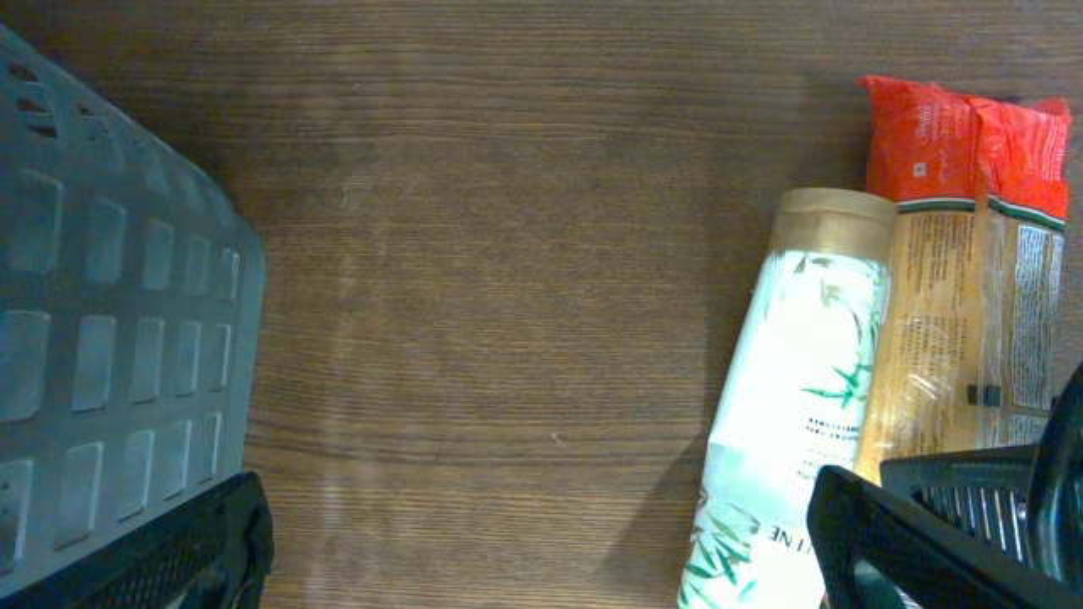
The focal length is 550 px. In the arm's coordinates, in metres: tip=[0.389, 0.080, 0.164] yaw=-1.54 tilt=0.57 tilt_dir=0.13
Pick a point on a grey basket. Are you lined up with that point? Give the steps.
Grey basket: pixel (132, 254)
Where the gripper would land: (563, 414)
Error right in the picture ≈ -0.131 m
Error up in the picture ≈ 0.056 m
Picture right, in the arm's axes = (cos(yaw), sin(yaw)) = (cos(-1.54), sin(-1.54)) = (0.031, -1.000)
Picture up, in the arm's axes = (-sin(yaw), cos(yaw)) = (1.000, 0.031)
Move = error right × picture right + error up × picture up = -0.131 × (0.031, -1.000) + 0.056 × (1.000, 0.031) = (0.052, 0.133) m
Goal = tip + move = (0.389, 0.080) + (0.052, 0.133) = (0.441, 0.213) m
Length of the move = √(0.052² + 0.133²) = 0.143 m
Lined up (within 0.02 m)? 0.143 ≥ 0.02, so no
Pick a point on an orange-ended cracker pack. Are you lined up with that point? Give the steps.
Orange-ended cracker pack: pixel (968, 151)
Where the gripper would land: (563, 414)
Error right in the picture ≈ 0.172 m
Error up in the picture ≈ 0.115 m
Picture right, in the arm's axes = (cos(yaw), sin(yaw)) = (cos(-1.54), sin(-1.54)) = (0.031, -1.000)
Picture up, in the arm's axes = (-sin(yaw), cos(yaw)) = (1.000, 0.031)
Move = error right × picture right + error up × picture up = 0.172 × (0.031, -1.000) + 0.115 × (1.000, 0.031) = (0.120, -0.168) m
Goal = tip + move = (0.389, 0.080) + (0.120, -0.168) = (0.509, -0.088) m
Length of the move = √(0.120² + (-0.168)²) = 0.206 m
Lined up (within 0.02 m)? 0.206 ≥ 0.02, so no
